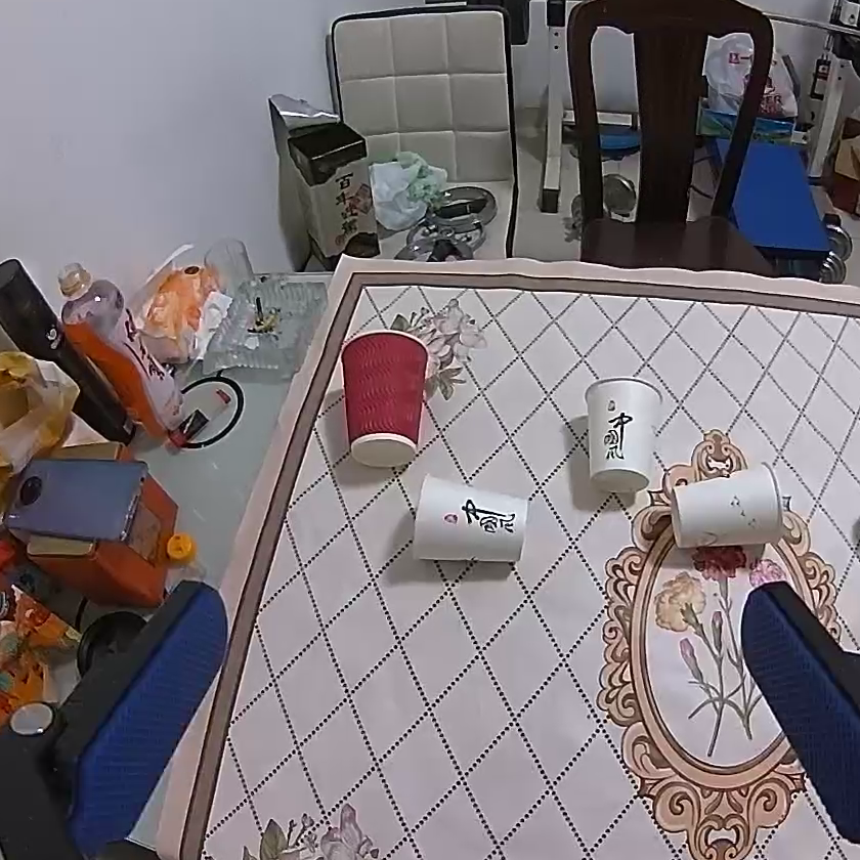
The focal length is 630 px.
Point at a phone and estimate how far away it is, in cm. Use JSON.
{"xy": [62, 495], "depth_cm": 45.5}
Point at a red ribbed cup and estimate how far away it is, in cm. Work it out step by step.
Position in the image: (386, 366)
Endpoints: (384, 331), (384, 467)
Apparent span = 467 - 331 = 136 px
Real span ≈ 12.9 cm
Depth = focal length * real span / apparent span = 630 * 12.9 / 136 = 59.8 cm
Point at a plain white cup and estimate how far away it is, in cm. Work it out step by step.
Position in the image: (626, 406)
Endpoints: (623, 378), (623, 492)
Apparent span = 492 - 378 = 114 px
Real span ≈ 10.2 cm
Depth = focal length * real span / apparent span = 630 * 10.2 / 114 = 56.4 cm
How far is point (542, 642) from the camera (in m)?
0.49
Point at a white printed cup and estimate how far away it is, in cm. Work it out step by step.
Position in the image: (461, 522)
Endpoints: (415, 515), (523, 536)
Apparent span = sqrt((523 - 415)^2 + (536 - 515)^2) = 110 px
Real span ≈ 8.9 cm
Depth = focal length * real span / apparent span = 630 * 8.9 / 110 = 51.0 cm
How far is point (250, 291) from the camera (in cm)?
74.8
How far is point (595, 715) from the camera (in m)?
0.45
